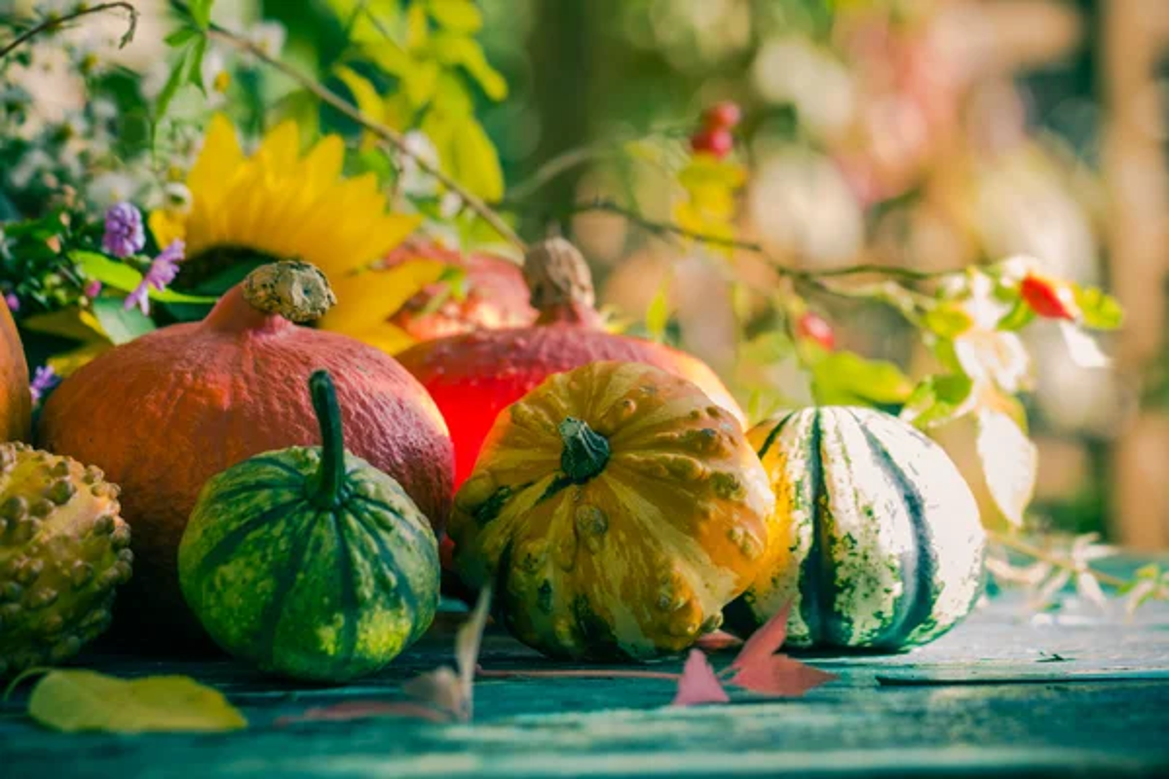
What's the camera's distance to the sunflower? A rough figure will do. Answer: Close to 34 in.
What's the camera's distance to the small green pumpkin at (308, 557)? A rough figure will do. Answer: Close to 24 in.
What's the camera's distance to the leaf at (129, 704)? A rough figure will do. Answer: Close to 23 in.
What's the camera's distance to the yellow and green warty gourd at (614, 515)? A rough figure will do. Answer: Close to 27 in.
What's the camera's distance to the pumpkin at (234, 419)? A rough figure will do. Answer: Close to 28 in.
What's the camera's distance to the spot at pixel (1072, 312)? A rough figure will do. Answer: Close to 34 in.
